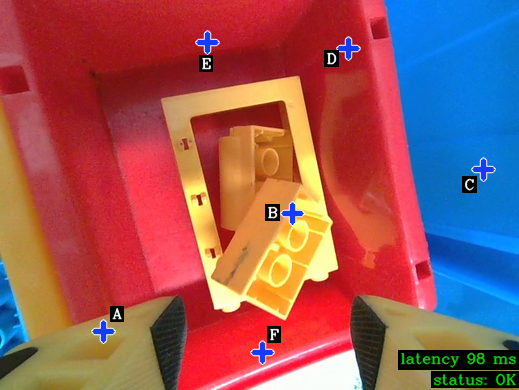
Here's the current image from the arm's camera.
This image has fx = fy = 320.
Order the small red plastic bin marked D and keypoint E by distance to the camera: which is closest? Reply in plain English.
The small red plastic bin marked D, it seems.
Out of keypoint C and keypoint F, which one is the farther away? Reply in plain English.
The more distant is keypoint F.
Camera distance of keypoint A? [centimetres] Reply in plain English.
About 7.1 cm.
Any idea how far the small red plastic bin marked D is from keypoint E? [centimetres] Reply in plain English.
The distance is about 6.5 cm.
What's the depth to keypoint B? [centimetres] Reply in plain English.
Depth: 14.5 cm.
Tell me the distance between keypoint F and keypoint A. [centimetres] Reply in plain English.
Somewhere around 9.4 cm.
